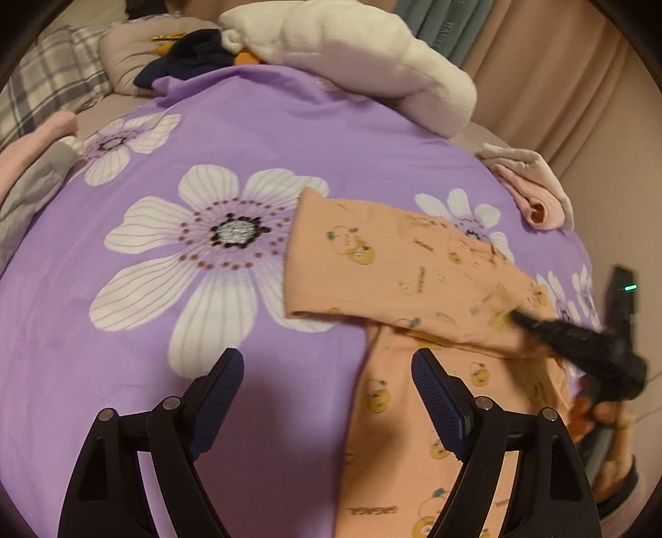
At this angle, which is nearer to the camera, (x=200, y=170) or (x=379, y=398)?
(x=379, y=398)

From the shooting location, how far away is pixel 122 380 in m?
0.112

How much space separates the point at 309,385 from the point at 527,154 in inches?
24.98

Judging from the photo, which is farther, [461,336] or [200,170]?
[200,170]

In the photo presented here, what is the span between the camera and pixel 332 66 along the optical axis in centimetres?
31.9

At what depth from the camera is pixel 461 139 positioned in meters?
0.611

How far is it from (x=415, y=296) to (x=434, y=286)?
0.122 ft

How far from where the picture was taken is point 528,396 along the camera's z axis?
0.201m

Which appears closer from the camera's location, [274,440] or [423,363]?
[423,363]

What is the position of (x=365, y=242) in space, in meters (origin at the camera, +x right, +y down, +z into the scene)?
(0.034, -0.040, 0.242)

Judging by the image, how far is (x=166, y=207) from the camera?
20.3cm

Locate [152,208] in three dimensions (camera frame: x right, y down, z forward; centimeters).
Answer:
(-17.2, -7.4, 19.6)

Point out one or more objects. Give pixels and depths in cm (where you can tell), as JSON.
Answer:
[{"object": "white plush pillow", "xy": [352, 54]}, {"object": "rolled pink cloth", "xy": [538, 202], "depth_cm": 39.1}, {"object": "peach bear-print garment", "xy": [372, 257], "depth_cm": 23.4}, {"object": "purple flowered bedspread", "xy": [256, 124], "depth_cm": 31.7}]

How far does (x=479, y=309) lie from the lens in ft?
0.820

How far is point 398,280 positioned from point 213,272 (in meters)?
0.159

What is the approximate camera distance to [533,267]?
0.393 metres

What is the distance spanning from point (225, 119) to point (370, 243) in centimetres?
27.8

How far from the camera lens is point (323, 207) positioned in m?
0.257
